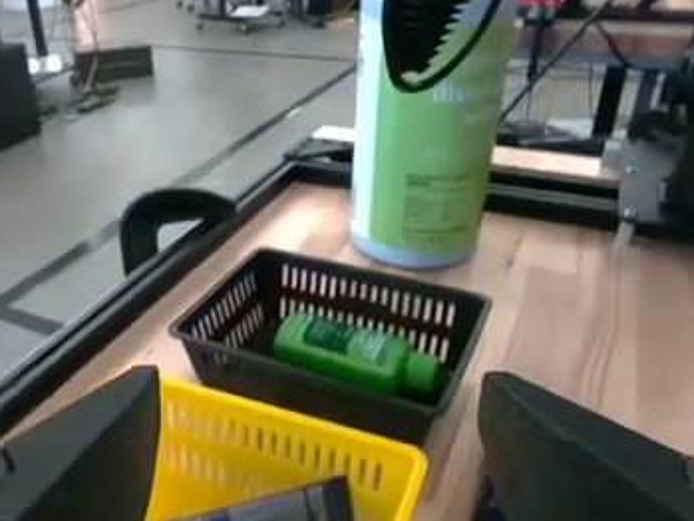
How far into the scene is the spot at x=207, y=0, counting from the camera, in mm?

5824

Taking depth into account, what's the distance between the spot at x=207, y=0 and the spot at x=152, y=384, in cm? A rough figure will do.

632

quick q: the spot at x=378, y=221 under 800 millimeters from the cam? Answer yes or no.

Yes

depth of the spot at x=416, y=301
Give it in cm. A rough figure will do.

40

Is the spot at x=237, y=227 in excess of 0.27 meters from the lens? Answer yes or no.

Yes

